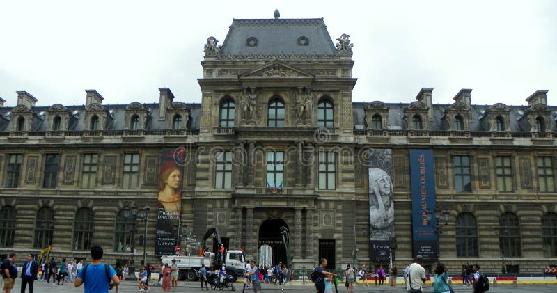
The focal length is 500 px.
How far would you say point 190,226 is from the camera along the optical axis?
4391 centimetres

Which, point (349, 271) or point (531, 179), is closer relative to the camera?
point (349, 271)

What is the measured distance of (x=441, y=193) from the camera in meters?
44.6

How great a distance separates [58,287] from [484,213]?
34746 millimetres

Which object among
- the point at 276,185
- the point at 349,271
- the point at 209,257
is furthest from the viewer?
the point at 276,185

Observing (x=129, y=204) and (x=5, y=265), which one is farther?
(x=129, y=204)

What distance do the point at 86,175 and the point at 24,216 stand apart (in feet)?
22.6

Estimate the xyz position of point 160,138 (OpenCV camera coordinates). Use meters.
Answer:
(-11.16, -0.79, 46.84)

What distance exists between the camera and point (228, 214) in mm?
43156

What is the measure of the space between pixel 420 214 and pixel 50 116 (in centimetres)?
3701

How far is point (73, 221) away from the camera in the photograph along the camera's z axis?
1821 inches

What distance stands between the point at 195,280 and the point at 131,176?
15.4 metres

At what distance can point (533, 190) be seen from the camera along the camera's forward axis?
147 ft

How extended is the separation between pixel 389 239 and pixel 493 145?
43.3 feet

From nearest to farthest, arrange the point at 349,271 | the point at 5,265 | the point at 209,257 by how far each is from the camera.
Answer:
1. the point at 5,265
2. the point at 349,271
3. the point at 209,257

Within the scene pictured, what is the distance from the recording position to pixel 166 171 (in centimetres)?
4534

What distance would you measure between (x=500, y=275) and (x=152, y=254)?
94.3 feet

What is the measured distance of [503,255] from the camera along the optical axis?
42.8 m

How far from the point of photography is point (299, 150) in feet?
142

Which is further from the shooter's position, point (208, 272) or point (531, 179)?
point (531, 179)

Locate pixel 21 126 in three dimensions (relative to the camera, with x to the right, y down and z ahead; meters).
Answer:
(-26.22, -2.06, 50.47)

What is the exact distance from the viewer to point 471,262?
4281 cm

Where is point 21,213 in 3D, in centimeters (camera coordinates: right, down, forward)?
(-2430, 633, 4691)
